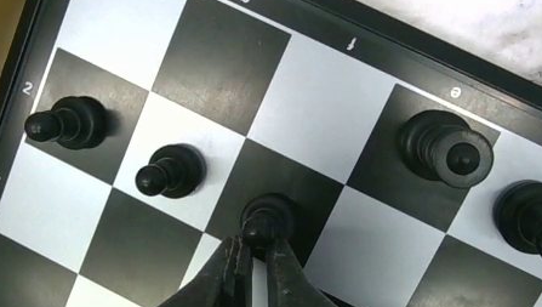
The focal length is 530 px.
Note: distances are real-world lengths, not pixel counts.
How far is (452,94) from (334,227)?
0.163ft

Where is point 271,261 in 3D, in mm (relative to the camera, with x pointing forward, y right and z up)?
(135, 0, -28)

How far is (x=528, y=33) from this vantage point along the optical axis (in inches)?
6.09

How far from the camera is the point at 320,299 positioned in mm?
97

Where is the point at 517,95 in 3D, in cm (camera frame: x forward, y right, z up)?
(14.1, 6.6, 1.6)

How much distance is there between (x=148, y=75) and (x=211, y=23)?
0.024 metres

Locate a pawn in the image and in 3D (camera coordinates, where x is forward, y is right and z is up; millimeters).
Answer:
(267, 212), at (151, -1, -17)

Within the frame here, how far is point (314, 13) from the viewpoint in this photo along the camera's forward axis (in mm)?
147

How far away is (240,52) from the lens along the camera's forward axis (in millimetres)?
151

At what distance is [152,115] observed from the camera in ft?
0.516

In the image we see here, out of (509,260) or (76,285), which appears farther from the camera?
(76,285)

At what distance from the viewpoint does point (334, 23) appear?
14.6 cm

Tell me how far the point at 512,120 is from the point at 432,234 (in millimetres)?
38

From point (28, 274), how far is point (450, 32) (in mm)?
153

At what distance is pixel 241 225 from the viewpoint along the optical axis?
154 millimetres

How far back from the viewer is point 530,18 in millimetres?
154

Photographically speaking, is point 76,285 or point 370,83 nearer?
point 370,83
